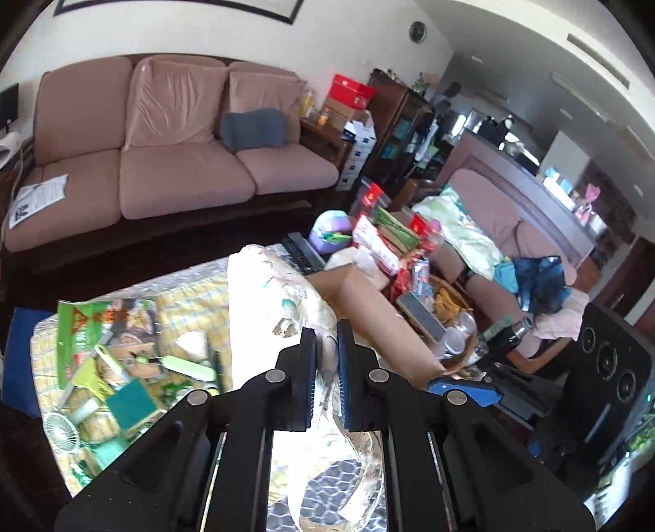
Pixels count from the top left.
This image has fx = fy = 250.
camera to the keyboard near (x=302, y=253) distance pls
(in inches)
31.1 in.
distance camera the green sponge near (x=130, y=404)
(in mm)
296 mm.
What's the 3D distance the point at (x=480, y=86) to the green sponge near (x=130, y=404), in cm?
436.8 cm.
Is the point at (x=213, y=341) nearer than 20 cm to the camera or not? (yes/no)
No.
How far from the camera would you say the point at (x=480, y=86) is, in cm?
245.3 cm.
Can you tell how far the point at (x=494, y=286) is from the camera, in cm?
122.1 cm.
